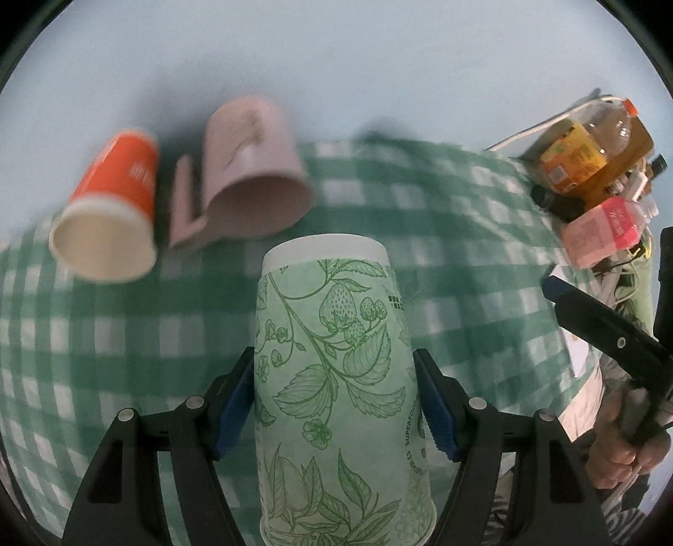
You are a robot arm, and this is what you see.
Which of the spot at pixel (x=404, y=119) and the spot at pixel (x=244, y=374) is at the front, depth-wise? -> Checking the spot at pixel (x=404, y=119) against the spot at pixel (x=244, y=374), the one with less depth is the spot at pixel (x=244, y=374).
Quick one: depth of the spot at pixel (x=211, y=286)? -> The z-distance from the camera to the spot at pixel (x=211, y=286) is 0.181 meters.
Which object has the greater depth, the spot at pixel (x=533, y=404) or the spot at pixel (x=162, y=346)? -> Depth comparison of the spot at pixel (x=533, y=404) and the spot at pixel (x=162, y=346): the farther is the spot at pixel (x=533, y=404).
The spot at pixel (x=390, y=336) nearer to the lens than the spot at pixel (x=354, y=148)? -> yes
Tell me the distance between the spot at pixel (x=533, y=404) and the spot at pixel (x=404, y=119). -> Taking depth into account, the spot at pixel (x=533, y=404) and the spot at pixel (x=404, y=119) are 0.360 meters apart.
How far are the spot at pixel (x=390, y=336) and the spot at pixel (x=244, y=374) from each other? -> Measured point to point, the spot at pixel (x=390, y=336) and the spot at pixel (x=244, y=374) are 0.057 meters apart.
